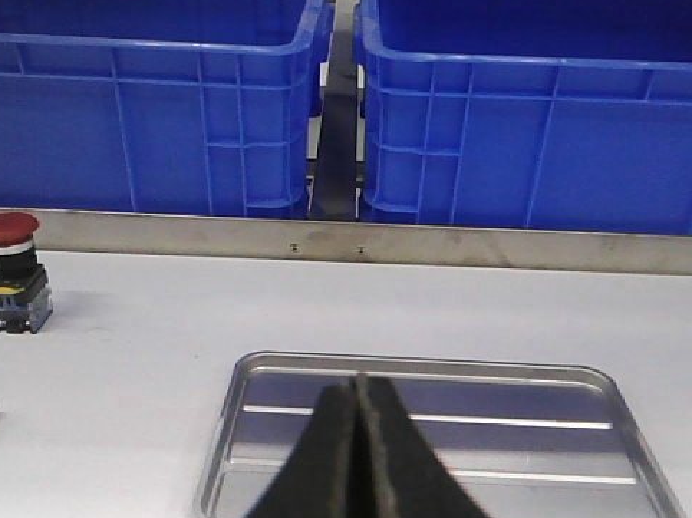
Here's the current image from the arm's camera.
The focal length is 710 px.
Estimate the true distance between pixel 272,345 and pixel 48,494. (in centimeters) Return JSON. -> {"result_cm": 17.1}
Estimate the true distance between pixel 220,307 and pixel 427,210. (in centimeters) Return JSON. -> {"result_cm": 19.2}
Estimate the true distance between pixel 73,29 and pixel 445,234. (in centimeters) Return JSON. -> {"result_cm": 51.3}
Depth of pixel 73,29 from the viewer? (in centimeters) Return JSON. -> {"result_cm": 81.1}
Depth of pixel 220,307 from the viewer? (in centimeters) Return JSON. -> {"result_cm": 52.4}
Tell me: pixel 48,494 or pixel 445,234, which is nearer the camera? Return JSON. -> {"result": "pixel 48,494"}
